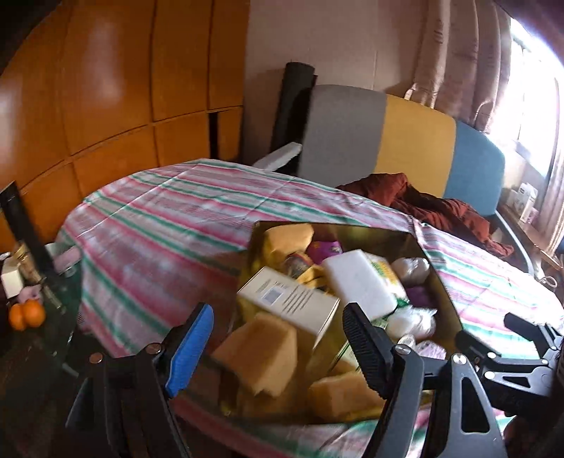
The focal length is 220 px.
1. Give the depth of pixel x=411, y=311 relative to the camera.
222 millimeters
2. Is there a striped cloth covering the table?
Yes, there is.
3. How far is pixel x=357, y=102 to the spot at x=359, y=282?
978 millimeters
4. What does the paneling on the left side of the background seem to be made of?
It seems to be made of wood.
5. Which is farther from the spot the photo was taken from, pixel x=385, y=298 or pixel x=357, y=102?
pixel x=357, y=102
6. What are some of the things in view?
A striped cloth, a bin of assorted items, black gripper parts, a chair, curtains and a dark red cloth
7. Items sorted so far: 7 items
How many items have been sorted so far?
7 items
